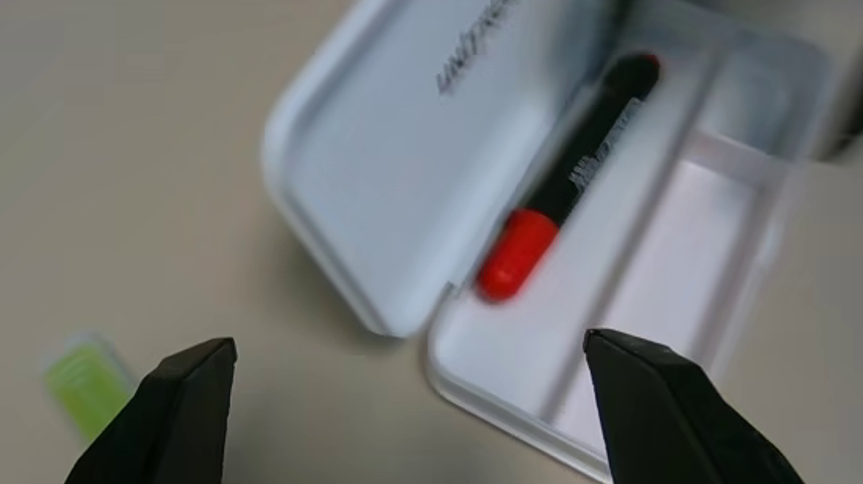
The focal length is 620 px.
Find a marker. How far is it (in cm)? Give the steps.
Position in the image: (538, 220)
Edge pixels: (554, 166), (586, 188)
Size in the image = √((586 - 554)² + (188 - 166)²) = 39 px
Actual size ≈ 1.3 cm
Distance from the camera = focal length × actual size / size in the image = 620 × 1.3 / 39 = 20.7 cm
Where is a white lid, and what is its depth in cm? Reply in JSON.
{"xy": [401, 141], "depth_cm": 17.1}
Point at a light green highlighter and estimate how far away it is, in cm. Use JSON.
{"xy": [88, 381], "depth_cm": 19.7}
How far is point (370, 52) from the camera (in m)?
0.153
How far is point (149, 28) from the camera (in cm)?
25.8
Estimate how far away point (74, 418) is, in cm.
19.2
